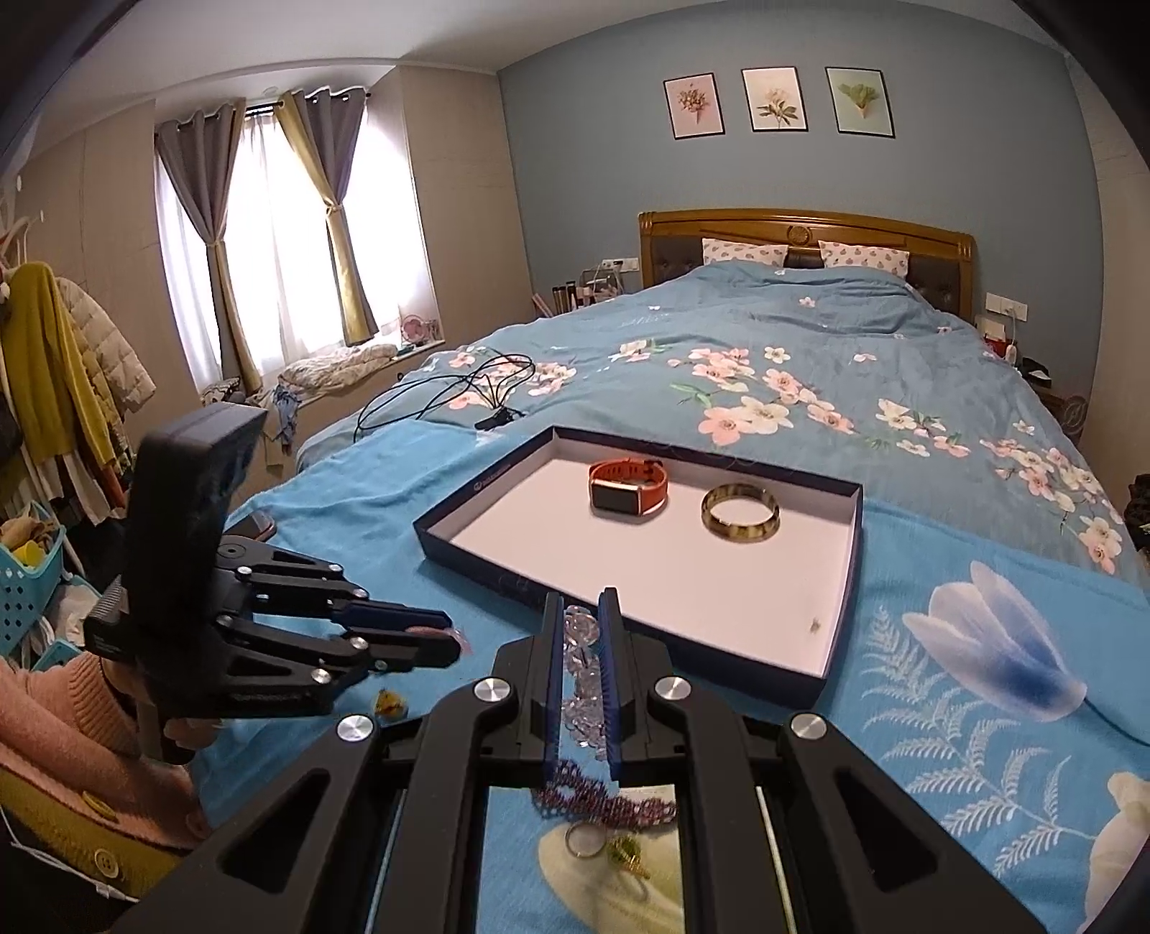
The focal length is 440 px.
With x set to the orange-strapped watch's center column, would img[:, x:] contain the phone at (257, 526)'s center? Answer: no
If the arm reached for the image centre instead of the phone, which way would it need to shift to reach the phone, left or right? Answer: left
